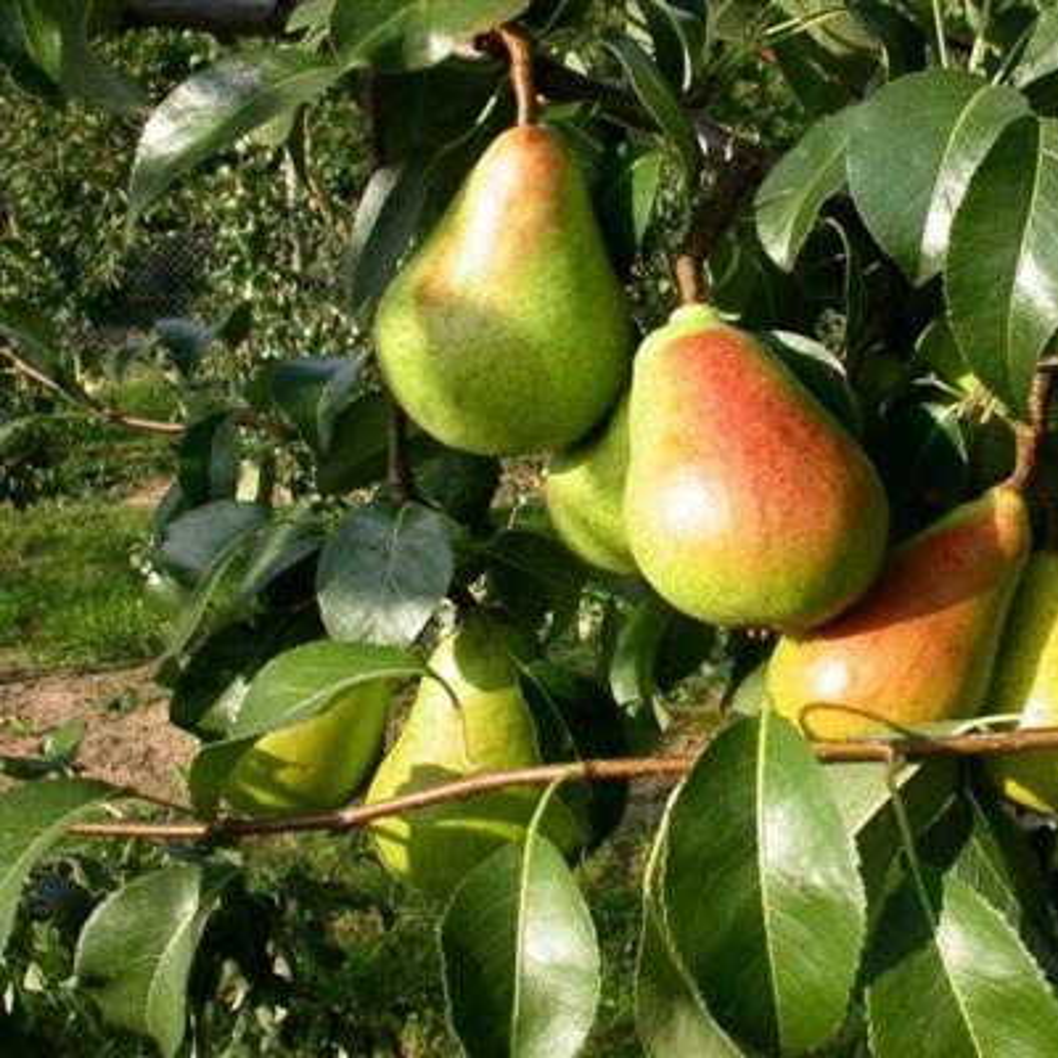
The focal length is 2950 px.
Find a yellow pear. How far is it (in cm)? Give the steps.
Position in the image: (458, 749)
Edge pixels: (437, 895), (490, 617)
Span in the image = sqrt((490 - 437)^2 + (895 - 617)^2) = 283 px
True span ≈ 9.2 cm
Distance from the camera = focal length * true span / span in the image = 2950 * 9.2 / 283 = 95.9 cm
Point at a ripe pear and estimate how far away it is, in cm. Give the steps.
Position in the image: (509, 308)
Edge pixels: (485, 453), (538, 128)
Span in the image = sqrt((538 - 485)^2 + (453 - 128)^2) = 329 px
True span ≈ 10.0 cm
Distance from the camera = focal length * true span / span in the image = 2950 * 10.0 / 329 = 89.7 cm
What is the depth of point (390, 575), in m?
0.905
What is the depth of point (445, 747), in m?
0.960
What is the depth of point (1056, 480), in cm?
93.9
